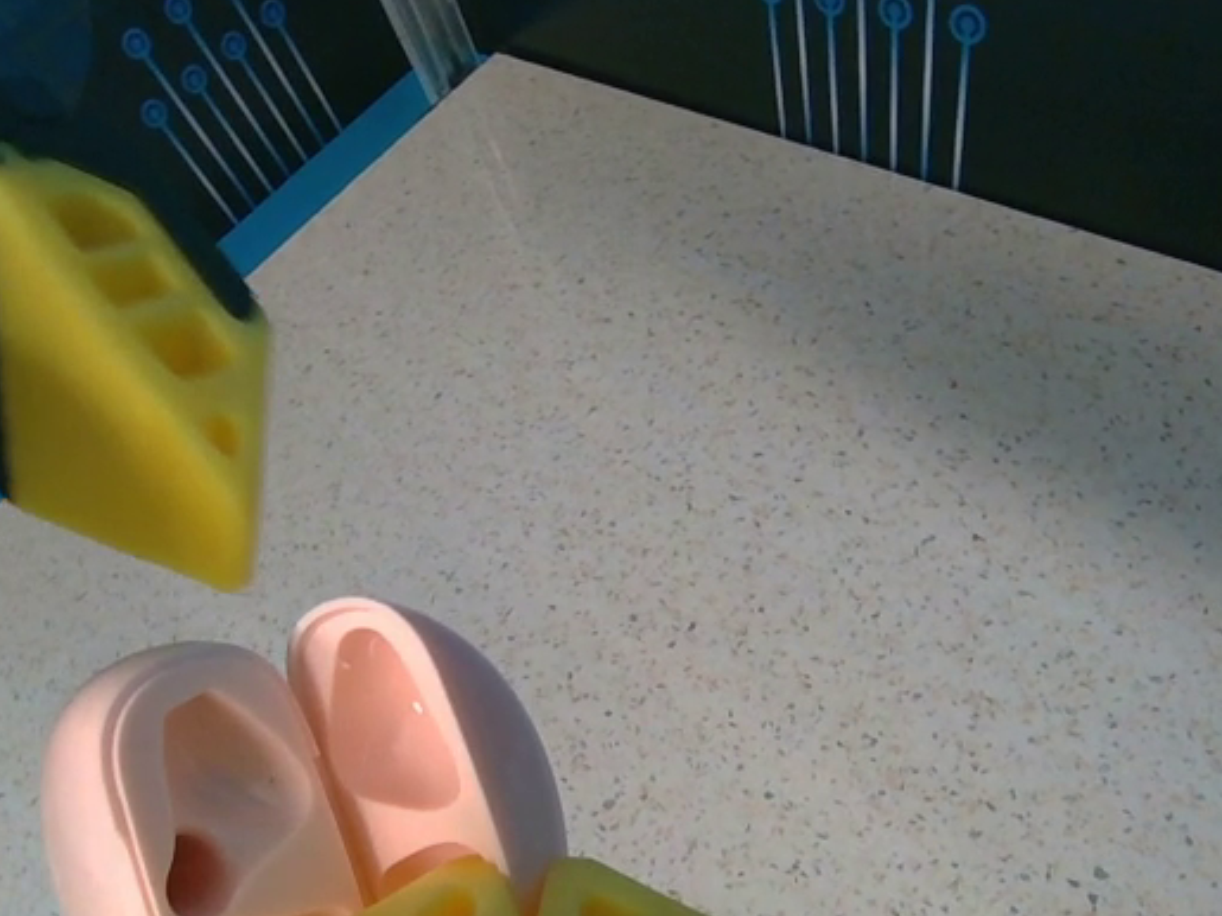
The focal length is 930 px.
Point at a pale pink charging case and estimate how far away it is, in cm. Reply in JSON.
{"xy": [233, 805], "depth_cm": 8.6}
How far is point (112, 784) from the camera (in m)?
0.08
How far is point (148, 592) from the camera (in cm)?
52.7
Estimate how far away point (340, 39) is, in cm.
68.8
